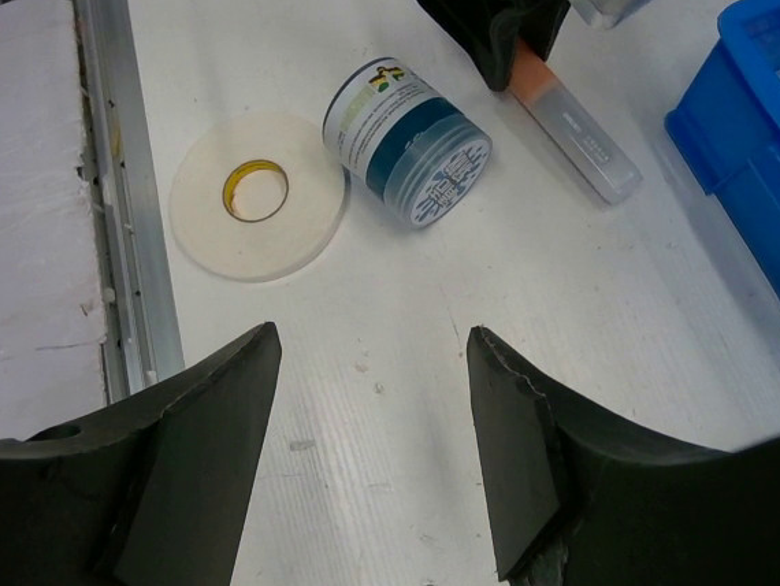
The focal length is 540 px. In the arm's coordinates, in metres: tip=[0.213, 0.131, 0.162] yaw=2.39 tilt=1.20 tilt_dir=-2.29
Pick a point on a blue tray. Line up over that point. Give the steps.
Blue tray: pixel (754, 149)
Spot straight below the gripper: (407, 394)
Offset right in the image: about 0.167 m
Offset up in the image: about 0.105 m
Image right, in the arm's axes = (cos(yaw), sin(yaw)) = (cos(2.39), sin(2.39)) = (-0.731, 0.683)
Image up, in the arm's axes = (-sin(yaw), cos(yaw)) = (-0.683, -0.731)
Move = offset right * image right + offset up * image up = 0.167 * (-0.731, 0.683) + 0.105 * (-0.683, -0.731) = (-0.194, 0.037) m
New position = tip + move = (0.213, 0.131) + (-0.194, 0.037) = (0.019, 0.168) m
Length of the move = sqrt((-0.194)^2 + 0.037^2) = 0.197 m
Lined up to begin with (within 0.02 m)? 0.197 >= 0.02, so no
